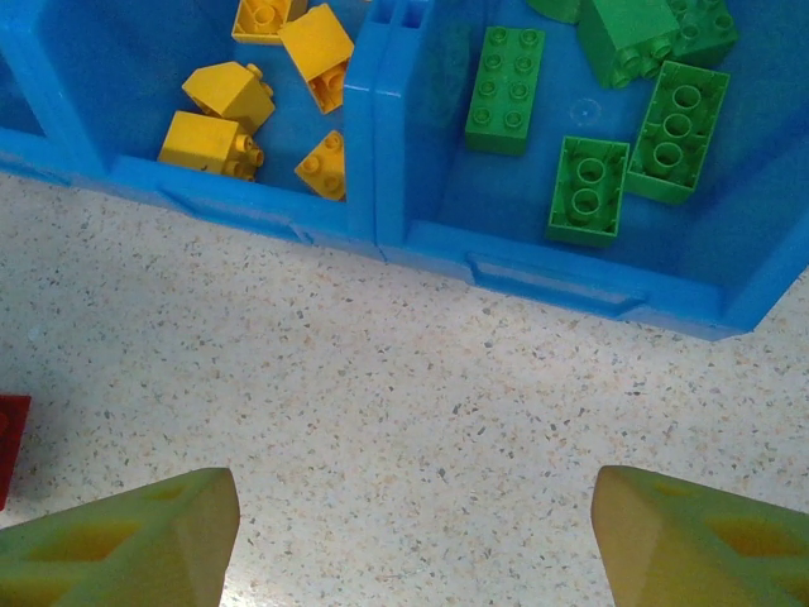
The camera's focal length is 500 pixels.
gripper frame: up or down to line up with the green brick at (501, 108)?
up
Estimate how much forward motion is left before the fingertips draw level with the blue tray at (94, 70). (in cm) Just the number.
18.5
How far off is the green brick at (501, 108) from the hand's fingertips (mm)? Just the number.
219
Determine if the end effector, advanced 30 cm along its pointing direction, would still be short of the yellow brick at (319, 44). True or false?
false
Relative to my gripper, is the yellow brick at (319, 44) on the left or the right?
left
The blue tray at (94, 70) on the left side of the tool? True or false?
true
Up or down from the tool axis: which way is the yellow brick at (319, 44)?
up
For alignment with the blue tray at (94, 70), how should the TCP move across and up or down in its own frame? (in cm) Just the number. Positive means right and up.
[-14.8, 7.1]
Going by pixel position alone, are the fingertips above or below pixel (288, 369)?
below
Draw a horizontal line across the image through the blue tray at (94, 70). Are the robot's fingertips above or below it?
below
